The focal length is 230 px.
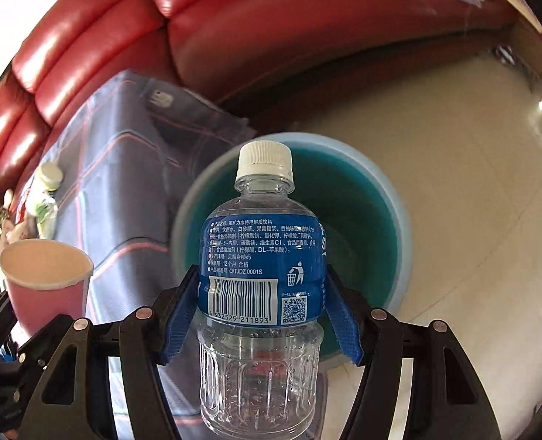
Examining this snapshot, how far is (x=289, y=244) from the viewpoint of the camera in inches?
3.44

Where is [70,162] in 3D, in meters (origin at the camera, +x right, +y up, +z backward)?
(-0.338, 0.095, -0.263)

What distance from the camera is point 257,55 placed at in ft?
1.15

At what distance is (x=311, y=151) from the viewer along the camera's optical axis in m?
0.22

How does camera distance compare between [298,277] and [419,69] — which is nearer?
[298,277]

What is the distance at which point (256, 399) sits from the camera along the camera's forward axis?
75 mm

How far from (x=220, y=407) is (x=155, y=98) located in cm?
45.4

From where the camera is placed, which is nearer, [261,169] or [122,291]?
[261,169]

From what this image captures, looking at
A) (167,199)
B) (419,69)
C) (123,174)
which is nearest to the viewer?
(123,174)

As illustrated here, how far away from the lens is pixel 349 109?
26.50 inches

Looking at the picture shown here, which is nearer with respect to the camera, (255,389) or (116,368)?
(255,389)

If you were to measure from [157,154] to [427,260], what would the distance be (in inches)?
26.25

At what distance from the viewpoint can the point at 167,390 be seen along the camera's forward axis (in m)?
0.13

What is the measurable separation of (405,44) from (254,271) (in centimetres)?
69.0

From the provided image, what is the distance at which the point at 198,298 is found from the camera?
99 millimetres

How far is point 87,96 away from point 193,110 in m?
0.53

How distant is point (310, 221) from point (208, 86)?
38.7 centimetres

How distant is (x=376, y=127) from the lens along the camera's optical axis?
2.092 ft

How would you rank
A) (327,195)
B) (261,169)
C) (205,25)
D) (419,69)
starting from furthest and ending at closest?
(419,69), (205,25), (327,195), (261,169)

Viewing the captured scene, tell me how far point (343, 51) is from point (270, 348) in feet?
1.77

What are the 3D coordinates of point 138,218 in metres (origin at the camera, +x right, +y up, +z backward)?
(-0.125, 0.001, -0.188)

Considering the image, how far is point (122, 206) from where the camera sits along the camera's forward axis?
0.19 metres

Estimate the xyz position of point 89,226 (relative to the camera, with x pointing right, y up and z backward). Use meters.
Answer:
(-0.207, -0.009, -0.199)
